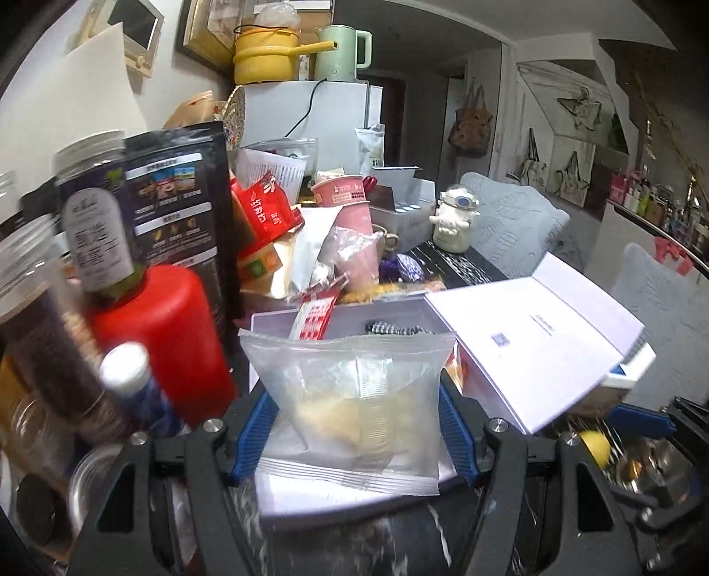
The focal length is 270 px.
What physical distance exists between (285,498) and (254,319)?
201 mm

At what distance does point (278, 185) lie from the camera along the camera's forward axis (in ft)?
1.333

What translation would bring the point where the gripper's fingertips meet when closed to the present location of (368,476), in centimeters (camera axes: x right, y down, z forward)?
(0.7, 4.2, -3.1)

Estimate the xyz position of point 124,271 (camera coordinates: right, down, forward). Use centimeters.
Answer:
(-15.6, -1.9, 13.6)

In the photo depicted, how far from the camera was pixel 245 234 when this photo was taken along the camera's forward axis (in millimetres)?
282

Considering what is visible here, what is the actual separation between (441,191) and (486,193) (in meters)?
2.286

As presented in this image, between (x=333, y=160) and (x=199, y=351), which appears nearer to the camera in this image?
(x=199, y=351)

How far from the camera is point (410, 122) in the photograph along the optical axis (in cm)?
309.2

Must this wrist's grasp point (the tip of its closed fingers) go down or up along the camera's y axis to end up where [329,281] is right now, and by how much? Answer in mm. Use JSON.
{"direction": "up", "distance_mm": 58}

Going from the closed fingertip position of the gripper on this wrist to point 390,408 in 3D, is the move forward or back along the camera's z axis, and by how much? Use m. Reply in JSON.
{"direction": "back", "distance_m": 0.030}

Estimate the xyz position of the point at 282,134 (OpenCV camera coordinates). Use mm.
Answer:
(-239, -557, 777)

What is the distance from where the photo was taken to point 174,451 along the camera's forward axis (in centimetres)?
6.0

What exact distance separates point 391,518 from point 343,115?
3.342 ft

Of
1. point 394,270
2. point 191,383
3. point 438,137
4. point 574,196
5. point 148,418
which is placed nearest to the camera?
point 148,418

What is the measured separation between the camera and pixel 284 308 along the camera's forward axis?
334 mm

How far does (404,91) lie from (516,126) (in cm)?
225.4

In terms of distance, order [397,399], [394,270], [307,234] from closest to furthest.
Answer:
1. [397,399]
2. [307,234]
3. [394,270]

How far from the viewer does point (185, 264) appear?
237 millimetres

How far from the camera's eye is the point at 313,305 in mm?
297

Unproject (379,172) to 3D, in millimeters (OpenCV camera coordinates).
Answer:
(54, -258, 509)

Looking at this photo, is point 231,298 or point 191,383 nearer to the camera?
point 191,383

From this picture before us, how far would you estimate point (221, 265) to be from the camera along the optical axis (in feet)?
0.912

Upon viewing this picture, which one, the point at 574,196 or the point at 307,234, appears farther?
the point at 574,196

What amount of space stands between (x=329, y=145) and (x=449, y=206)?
50.4cm

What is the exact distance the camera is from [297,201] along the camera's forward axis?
1.651ft

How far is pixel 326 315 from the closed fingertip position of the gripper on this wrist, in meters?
0.144

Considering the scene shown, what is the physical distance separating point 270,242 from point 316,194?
14.4 cm
